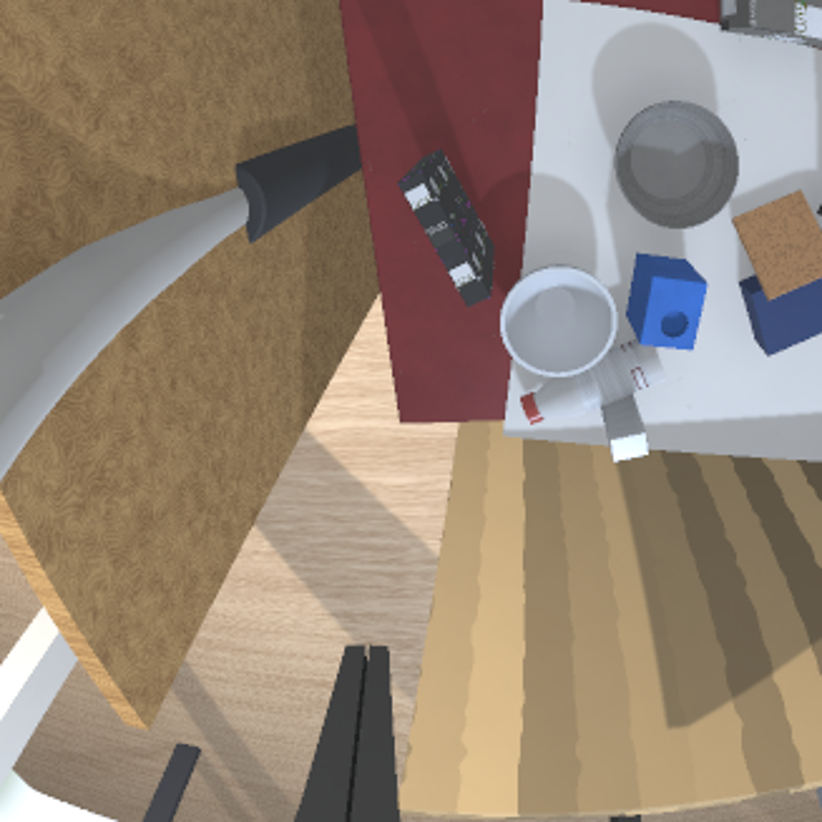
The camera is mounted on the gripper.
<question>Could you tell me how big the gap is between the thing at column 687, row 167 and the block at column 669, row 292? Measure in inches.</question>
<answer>1.4in.</answer>
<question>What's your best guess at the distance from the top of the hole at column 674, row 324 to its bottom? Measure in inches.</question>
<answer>0.4in.</answer>
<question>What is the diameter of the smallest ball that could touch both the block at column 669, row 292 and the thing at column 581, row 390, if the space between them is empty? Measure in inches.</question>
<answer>0.4in.</answer>
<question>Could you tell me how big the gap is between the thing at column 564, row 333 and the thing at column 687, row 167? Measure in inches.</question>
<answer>2.6in.</answer>
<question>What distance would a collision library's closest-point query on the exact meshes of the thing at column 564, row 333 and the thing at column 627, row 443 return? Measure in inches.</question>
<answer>2.3in.</answer>
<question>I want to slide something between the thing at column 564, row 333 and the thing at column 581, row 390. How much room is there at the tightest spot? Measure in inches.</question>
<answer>0.3in.</answer>
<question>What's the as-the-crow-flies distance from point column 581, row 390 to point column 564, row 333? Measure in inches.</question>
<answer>2.3in.</answer>
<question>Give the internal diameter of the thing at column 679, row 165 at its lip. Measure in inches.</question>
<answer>4.2in.</answer>
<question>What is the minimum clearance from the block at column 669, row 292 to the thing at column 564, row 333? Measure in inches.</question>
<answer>0.7in.</answer>
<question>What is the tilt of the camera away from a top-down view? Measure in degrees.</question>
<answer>31 deg.</answer>
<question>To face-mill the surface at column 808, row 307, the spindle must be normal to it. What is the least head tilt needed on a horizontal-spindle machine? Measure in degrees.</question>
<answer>90 deg.</answer>
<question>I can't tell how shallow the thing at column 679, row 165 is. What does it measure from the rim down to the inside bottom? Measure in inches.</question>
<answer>1.4in.</answer>
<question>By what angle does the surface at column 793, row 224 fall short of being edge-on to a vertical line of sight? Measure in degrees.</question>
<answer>58 deg.</answer>
